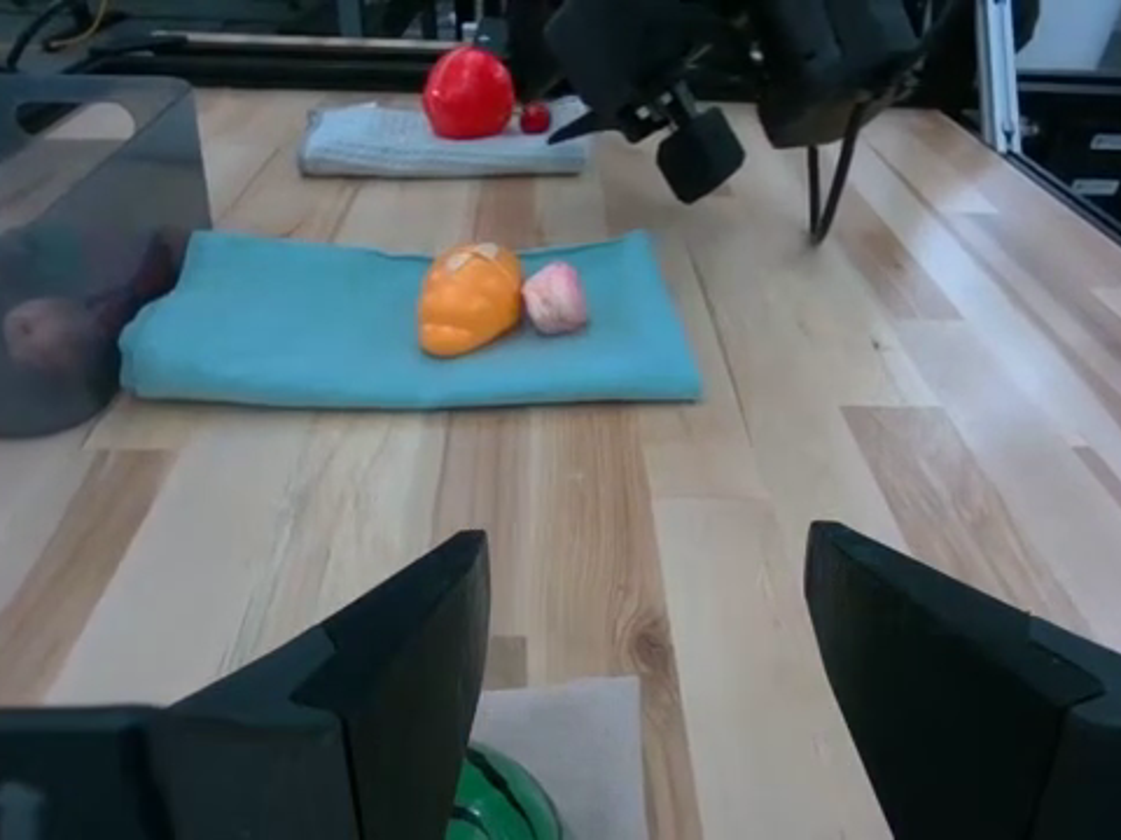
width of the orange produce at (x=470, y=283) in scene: 4 cm.
